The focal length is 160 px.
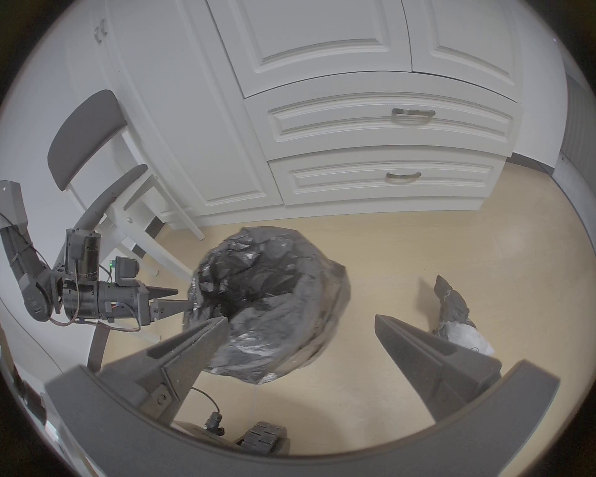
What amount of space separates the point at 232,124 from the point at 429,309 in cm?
71.6

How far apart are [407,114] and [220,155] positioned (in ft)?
1.744

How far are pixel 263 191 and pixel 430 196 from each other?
586 mm

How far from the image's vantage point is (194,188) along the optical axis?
1.857 feet

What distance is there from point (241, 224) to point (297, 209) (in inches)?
11.23

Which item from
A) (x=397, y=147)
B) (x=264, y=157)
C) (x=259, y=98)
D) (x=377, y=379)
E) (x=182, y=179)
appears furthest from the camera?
(x=182, y=179)

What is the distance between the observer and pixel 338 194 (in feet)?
1.677

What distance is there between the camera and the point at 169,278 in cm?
61.6

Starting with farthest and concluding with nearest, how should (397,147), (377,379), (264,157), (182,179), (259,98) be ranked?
(182,179)
(264,157)
(397,147)
(259,98)
(377,379)

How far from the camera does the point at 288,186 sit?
0.516m

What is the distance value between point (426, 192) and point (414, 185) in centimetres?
5.8

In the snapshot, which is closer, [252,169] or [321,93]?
[321,93]

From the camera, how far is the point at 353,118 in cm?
31.4

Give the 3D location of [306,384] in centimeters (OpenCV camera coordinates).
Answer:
(2.0, 33.6, 29.4)

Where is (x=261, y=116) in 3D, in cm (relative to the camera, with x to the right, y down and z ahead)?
(-9.0, -30.6, 34.0)

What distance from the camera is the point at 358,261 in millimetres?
467

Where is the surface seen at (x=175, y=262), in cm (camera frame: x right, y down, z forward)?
(-30.5, 5.8, 33.9)

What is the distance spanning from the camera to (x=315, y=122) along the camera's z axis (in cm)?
33.9

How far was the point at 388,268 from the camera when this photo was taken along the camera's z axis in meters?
0.426

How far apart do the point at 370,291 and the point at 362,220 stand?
0.264 meters

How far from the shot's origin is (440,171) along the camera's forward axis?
1.200 ft

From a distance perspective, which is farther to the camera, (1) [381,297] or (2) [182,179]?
(2) [182,179]

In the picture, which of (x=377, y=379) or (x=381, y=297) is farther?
(x=381, y=297)
